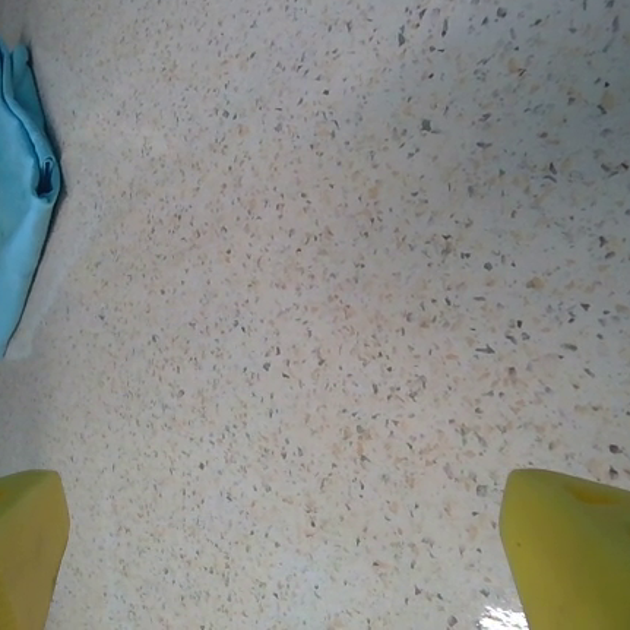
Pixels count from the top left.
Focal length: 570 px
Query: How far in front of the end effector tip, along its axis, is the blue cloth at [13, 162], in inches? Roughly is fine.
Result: 15 inches in the pointing direction.
